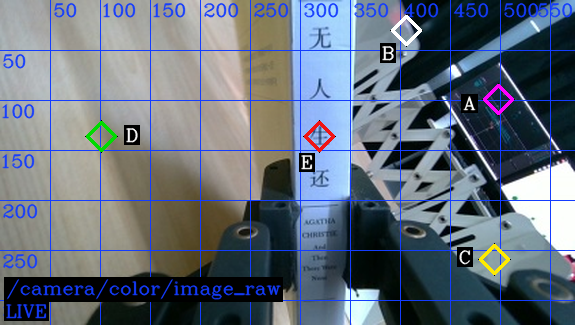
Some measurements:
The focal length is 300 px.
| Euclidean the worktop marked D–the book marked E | 6 inches |
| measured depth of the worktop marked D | 7 inches |
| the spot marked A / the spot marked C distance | 73 inches |
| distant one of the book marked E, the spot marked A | The spot marked A |
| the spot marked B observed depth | 13 inches |
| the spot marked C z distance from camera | 13 inches |
